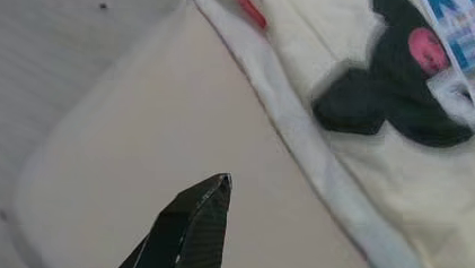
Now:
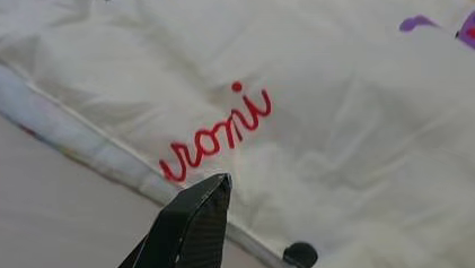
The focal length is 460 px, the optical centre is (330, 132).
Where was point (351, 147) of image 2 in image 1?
out of view
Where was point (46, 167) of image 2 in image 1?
out of view
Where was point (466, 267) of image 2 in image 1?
out of view
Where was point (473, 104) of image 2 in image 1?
out of view
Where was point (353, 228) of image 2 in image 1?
out of view
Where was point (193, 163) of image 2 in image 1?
out of view
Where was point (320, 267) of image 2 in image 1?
out of view
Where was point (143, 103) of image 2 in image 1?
out of view
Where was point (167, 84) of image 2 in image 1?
out of view
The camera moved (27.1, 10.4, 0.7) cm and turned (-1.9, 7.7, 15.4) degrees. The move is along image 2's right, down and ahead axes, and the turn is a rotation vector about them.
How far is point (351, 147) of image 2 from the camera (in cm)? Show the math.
In image 1: out of view, so can't triangulate
Depth by eye ≈ 30.3 cm
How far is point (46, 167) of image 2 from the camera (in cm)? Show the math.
In image 1: out of view, so can't triangulate
Depth by eye ≈ 34.7 cm
